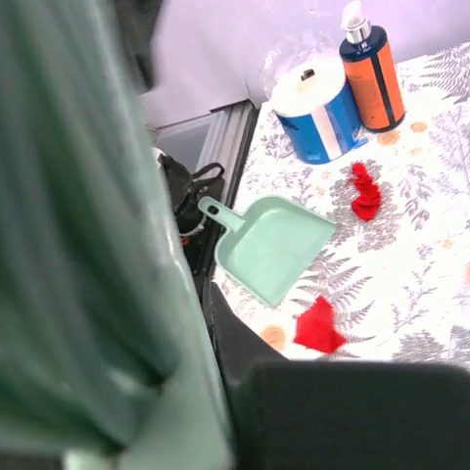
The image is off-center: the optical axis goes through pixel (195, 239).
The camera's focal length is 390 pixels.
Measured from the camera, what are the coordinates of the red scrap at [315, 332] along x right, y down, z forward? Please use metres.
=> (0.140, 0.108, 0.446)
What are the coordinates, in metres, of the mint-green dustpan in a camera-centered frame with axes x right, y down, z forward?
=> (0.108, 0.007, 0.557)
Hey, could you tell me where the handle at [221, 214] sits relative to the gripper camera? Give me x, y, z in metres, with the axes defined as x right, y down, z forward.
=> (0.041, -0.038, 0.603)
